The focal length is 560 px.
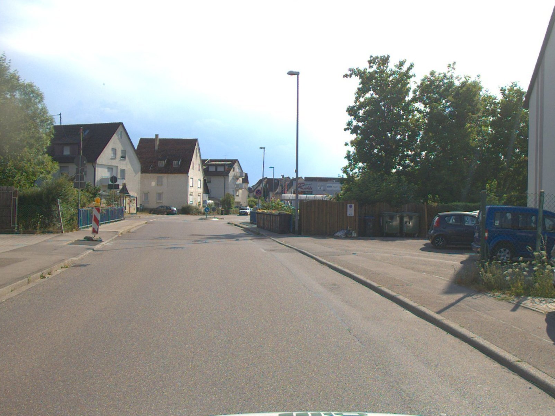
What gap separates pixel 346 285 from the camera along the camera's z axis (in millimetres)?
11592

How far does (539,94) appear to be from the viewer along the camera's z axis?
27430 mm

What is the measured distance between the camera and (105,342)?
6.81 metres

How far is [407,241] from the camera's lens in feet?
85.8

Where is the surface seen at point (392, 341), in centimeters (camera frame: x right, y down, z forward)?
(141, 156, 682)

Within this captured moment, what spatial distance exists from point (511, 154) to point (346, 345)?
3635 centimetres

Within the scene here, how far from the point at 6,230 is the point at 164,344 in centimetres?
2091

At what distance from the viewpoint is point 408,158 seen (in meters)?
44.4

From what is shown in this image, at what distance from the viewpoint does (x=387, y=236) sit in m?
29.1

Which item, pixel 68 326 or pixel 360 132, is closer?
pixel 68 326

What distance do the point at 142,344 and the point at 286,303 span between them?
315cm

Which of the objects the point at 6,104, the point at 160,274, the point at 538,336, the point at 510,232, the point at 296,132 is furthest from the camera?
the point at 6,104

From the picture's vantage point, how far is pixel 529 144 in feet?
94.9

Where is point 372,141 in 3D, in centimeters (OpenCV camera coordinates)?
(688, -460, 4043)

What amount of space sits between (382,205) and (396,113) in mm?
12259

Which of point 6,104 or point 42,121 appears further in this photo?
point 42,121

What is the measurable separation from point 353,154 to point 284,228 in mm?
15691

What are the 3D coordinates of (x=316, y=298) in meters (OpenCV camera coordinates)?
(0.69, 1.53, 9.92)

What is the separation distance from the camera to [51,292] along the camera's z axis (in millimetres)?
10797

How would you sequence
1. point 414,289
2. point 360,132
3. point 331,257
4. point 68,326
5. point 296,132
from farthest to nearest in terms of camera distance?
point 360,132, point 296,132, point 331,257, point 414,289, point 68,326

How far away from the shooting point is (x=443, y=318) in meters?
7.87

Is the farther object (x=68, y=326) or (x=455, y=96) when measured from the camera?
(x=455, y=96)

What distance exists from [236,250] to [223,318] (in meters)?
11.5
